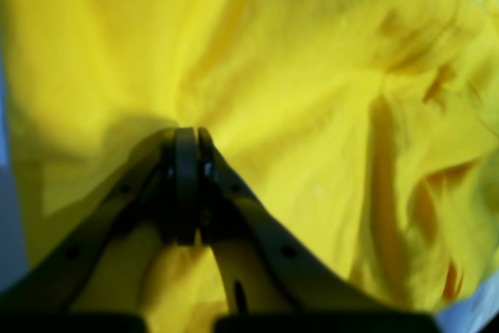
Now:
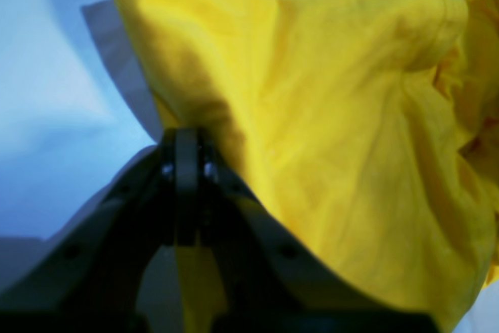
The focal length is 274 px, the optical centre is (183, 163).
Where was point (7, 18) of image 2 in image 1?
out of view
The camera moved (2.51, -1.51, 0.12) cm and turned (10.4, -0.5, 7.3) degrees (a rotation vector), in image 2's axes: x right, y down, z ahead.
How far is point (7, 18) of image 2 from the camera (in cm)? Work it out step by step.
In image 1: out of view, so can't triangulate
Depth by eye ≈ 10.6 cm
